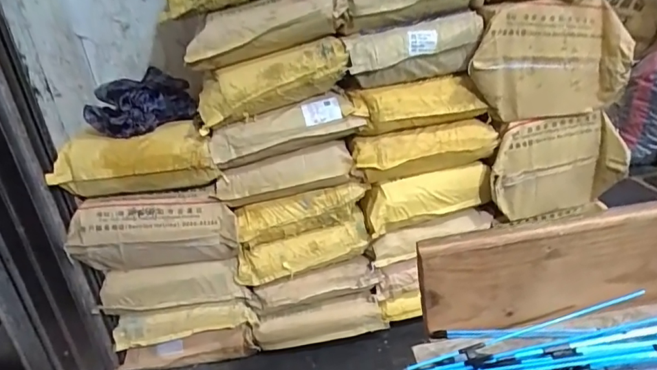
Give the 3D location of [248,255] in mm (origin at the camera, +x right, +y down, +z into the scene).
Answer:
(-236, 208, 1388)

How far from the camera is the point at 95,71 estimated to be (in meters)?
1.560

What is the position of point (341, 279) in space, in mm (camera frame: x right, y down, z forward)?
(40, 287, 1430)

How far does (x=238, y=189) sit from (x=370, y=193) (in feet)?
1.275

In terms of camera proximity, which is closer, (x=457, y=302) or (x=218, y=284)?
(x=457, y=302)

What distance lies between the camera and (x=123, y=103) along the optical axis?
1.245m

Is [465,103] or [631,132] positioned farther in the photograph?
[631,132]

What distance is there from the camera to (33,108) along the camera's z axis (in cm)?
117.1

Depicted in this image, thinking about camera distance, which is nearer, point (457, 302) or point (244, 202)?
point (457, 302)

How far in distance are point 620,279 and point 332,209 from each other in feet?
3.283

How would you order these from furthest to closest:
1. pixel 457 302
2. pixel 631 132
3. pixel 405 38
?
pixel 631 132 > pixel 405 38 > pixel 457 302

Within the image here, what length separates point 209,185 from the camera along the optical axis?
1.327m

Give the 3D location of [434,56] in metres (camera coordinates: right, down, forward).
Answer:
(0.282, -0.340, 1.243)

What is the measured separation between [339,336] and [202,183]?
0.626m

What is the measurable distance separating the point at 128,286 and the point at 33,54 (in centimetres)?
66.8

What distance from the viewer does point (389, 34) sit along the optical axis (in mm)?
1289

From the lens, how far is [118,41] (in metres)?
1.577

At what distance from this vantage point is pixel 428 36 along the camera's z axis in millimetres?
1243

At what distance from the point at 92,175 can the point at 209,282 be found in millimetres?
441

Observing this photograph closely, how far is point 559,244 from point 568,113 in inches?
42.33

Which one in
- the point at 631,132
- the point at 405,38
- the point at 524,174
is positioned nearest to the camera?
the point at 405,38

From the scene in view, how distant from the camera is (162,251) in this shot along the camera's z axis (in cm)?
134.0

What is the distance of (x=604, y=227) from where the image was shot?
1.300 ft
